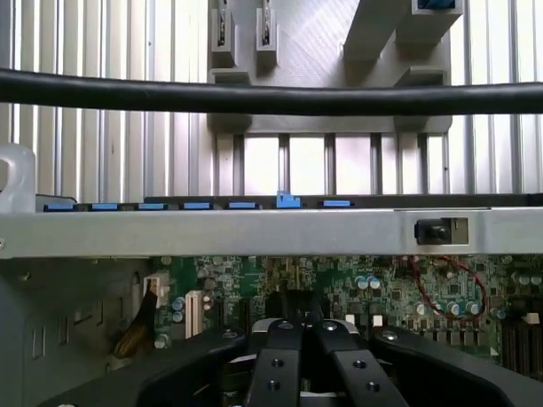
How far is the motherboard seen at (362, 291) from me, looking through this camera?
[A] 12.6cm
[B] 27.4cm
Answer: [B] 27.4cm
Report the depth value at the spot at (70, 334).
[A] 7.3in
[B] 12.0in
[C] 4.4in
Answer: [A] 7.3in
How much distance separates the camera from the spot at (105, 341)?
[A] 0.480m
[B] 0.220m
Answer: [B] 0.220m
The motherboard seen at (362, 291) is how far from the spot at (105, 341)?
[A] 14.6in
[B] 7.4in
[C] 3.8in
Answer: [B] 7.4in
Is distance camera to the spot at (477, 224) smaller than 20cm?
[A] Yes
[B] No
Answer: [A] Yes
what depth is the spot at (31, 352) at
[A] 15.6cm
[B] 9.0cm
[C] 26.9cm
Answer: [A] 15.6cm
